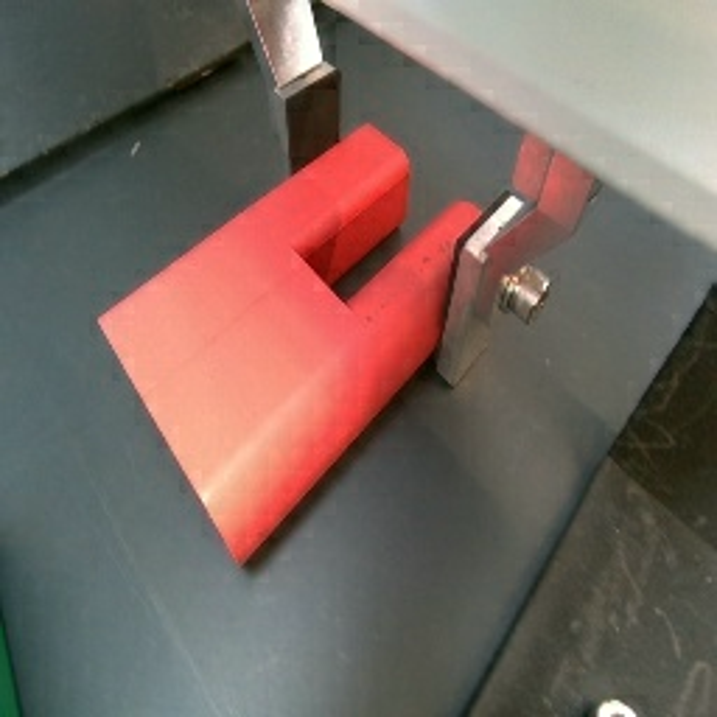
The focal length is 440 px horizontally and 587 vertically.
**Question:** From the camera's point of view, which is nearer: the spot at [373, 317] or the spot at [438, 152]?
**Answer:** The spot at [373, 317]

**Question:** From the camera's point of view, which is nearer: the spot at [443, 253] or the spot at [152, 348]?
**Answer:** The spot at [152, 348]

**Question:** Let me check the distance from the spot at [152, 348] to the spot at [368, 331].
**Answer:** 2.3 inches

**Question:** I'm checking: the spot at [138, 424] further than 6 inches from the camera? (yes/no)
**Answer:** No

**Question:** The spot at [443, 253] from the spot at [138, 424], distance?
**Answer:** 4.0 inches

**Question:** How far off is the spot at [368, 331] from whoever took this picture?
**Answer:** 4.9 inches

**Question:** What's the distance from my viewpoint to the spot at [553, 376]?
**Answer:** 5.3 inches

